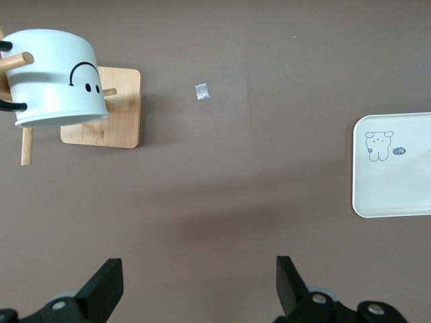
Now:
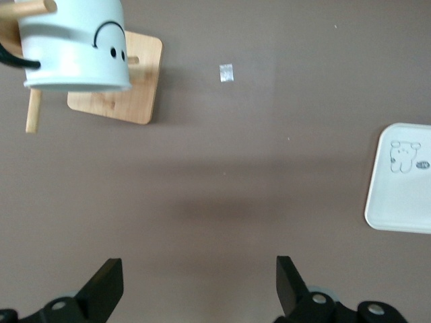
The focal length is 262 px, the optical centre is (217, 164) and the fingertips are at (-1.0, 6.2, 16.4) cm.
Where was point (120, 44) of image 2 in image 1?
[93, 80]
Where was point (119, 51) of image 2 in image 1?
[93, 85]
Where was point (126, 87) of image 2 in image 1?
[105, 115]
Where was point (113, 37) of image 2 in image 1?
[86, 75]
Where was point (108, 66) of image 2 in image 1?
[85, 99]
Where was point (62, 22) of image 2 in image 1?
[41, 69]
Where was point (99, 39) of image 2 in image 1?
[74, 78]
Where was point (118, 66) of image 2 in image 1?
[94, 98]
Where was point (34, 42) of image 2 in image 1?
[20, 88]
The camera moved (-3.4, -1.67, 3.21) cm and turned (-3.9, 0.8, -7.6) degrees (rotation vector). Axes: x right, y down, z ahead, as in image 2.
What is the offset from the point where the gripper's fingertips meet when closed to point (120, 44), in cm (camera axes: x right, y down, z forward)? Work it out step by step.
Same point in image 1: (93, 80)
Lens distortion: small
With the camera's turn undone = (93, 80) rotated by (3.9, -0.8, 7.6) degrees = (99, 43)
Parallax in x = 99 - 120 = -21 px
Pixels from centre = 99 - 217 = -118 px
Depth = (focal length × move right - pixels from centre × move ahead) / parallax = (262 × (-3.4) - (-118) × 3.21) / (-21) = (-890.8 - (-378.78)) / (-21) = -512.02 / (-21) = 24.4 cm
Right of the camera ≈ -9.2 cm
Down from the camera ≈ -11.3 cm
Offset = (right, down, depth) - fingertips = (-9.2, -11.3, 24.4) - (-1.0, 6.2, 16.4) = (-8.2, -17.5, 8.0) cm
Would closing now pinch that exact spot? no
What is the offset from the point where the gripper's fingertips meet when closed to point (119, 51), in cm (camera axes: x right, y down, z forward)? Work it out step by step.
Same point in image 1: (93, 85)
Lens distortion: small
With the camera's turn undone = (93, 85) rotated by (3.9, -0.8, 7.6) degrees = (98, 48)
Parallax in x = 98 - 119 = -21 px
Pixels from centre = 98 - 217 = -119 px
Depth = (focal length × move right - pixels from centre × move ahead) / parallax = (262 × (-3.4) - (-119) × 3.21) / (-21) = (-890.8 - (-381.99)) / (-21) = -508.81 / (-21) = 24.2 cm
Right of the camera ≈ -9.2 cm
Down from the camera ≈ -10.6 cm
Offset = (right, down, depth) - fingertips = (-9.2, -10.6, 24.2) - (-1.0, 6.2, 16.4) = (-8.2, -16.8, 7.8) cm
Would closing now pinch that exact spot? no
